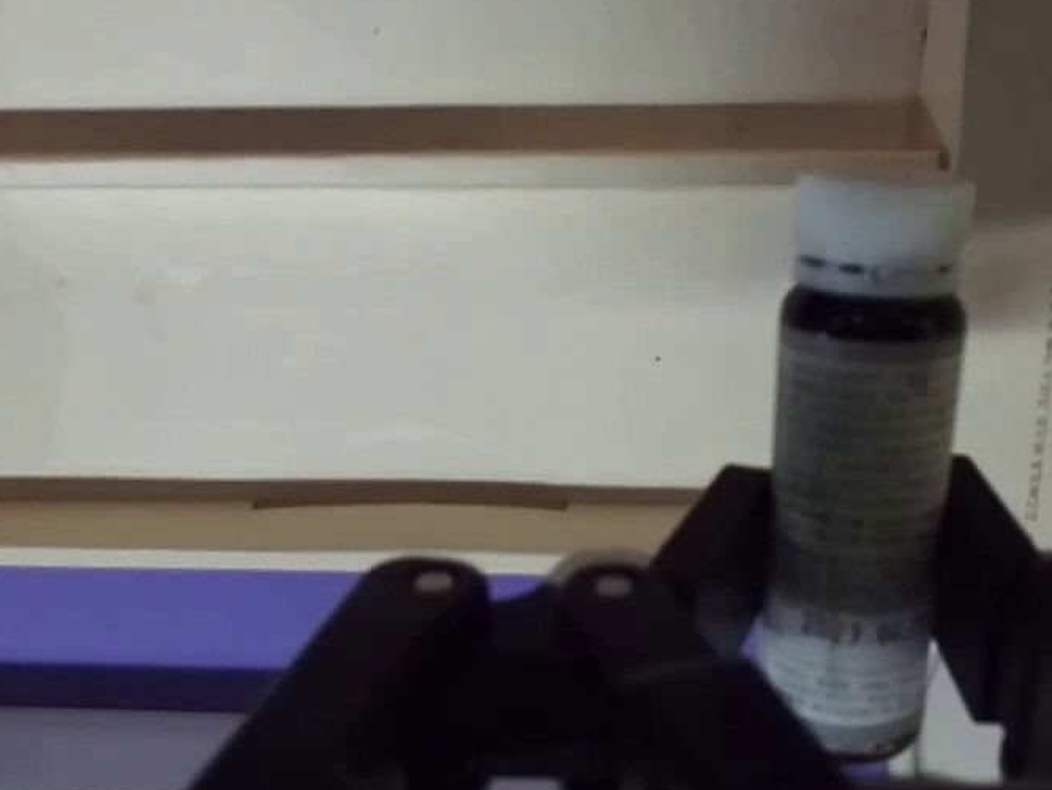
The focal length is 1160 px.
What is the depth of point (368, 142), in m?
0.265
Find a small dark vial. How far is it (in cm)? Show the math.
Position in the image: (869, 457)
Endpoints: (771, 460), (949, 473)
Size in pixels = sqrt((949 - 771)^2 + (473 - 460)^2) = 178 px
Real size ≈ 2.4 cm
Depth = focal length * real size / size in pixels = 1160 * 2.4 / 178 = 15.6 cm
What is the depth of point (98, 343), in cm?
28.1
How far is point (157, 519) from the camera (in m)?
0.285
